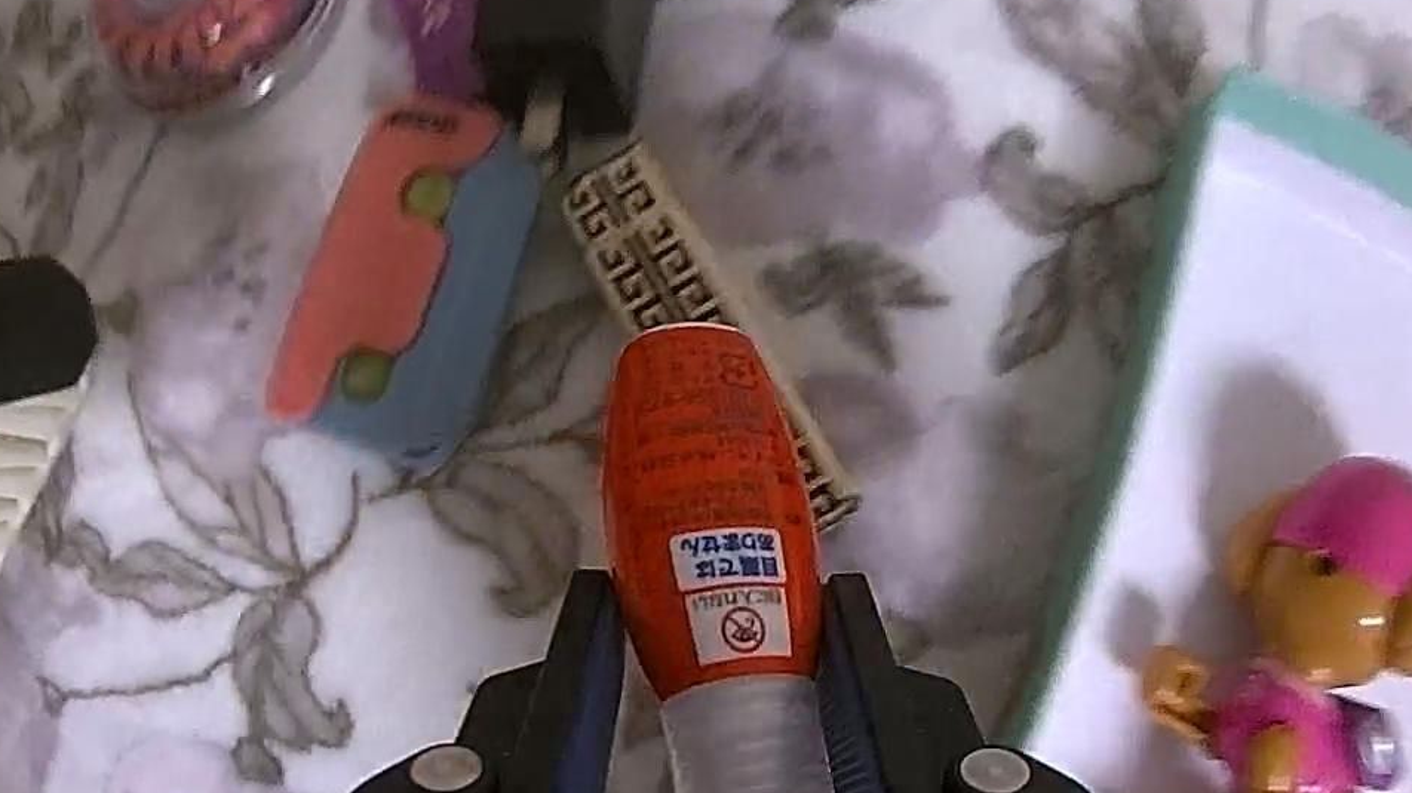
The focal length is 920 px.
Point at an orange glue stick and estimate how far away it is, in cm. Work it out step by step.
Position in the image: (703, 494)
Endpoints: (625, 616), (820, 591)
Size in the image = sqrt((820 - 625)^2 + (616 - 591)^2) = 197 px
Actual size ≈ 2.5 cm
Distance from the camera = focal length * actual size / size in the image = 920 * 2.5 / 197 = 11.7 cm
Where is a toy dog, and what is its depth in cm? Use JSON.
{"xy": [1345, 574], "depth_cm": 11.8}
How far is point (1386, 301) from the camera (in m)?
0.164
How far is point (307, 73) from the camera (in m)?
0.204
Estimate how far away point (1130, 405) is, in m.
0.145
